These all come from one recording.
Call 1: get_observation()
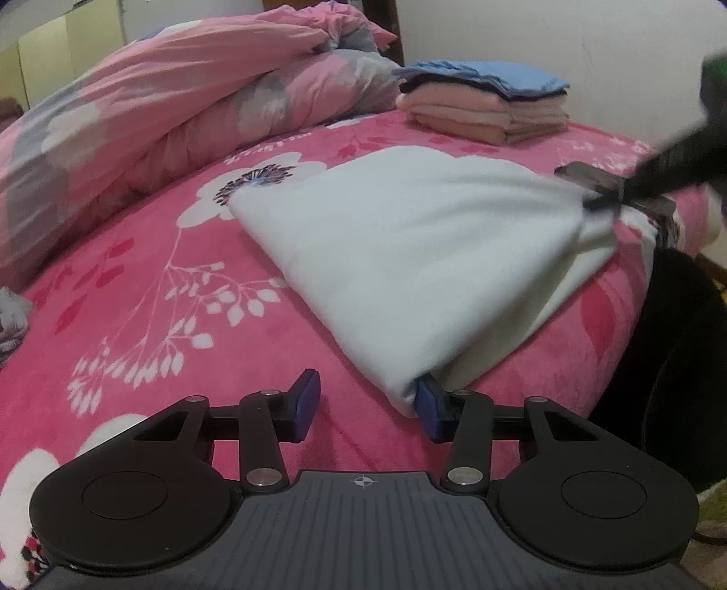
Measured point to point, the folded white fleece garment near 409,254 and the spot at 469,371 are 71 mm apart.
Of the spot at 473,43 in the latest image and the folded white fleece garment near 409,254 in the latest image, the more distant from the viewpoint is the spot at 473,43 in the latest image.
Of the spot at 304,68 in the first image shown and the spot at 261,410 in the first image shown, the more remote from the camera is the spot at 304,68 in the first image shown.
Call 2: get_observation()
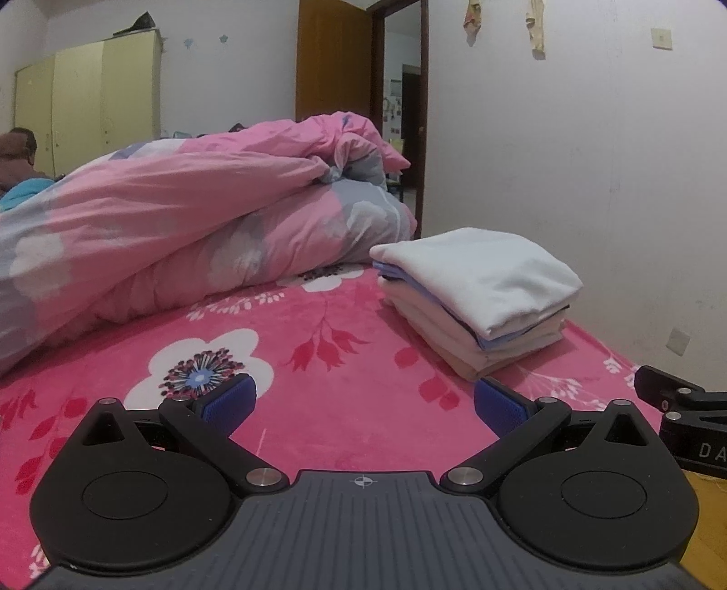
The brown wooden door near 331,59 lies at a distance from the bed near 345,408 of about 2454 mm.
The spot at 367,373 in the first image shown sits 160 mm from the camera.
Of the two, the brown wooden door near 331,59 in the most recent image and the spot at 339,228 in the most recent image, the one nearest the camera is the spot at 339,228 in the most recent image.
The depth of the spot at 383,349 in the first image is 150 mm.
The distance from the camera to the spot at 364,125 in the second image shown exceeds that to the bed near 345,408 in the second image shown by 518 mm.
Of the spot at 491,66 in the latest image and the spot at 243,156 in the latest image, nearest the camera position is the spot at 243,156 in the latest image.
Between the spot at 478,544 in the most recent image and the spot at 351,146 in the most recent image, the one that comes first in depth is the spot at 478,544 in the most recent image.
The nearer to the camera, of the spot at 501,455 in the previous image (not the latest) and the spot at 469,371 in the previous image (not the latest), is the spot at 501,455 in the previous image (not the latest).
